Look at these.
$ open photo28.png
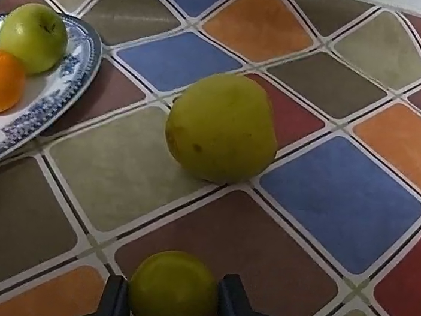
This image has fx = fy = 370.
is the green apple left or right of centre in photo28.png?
left

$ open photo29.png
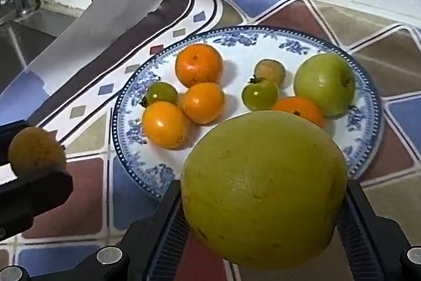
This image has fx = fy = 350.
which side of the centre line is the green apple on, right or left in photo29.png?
right

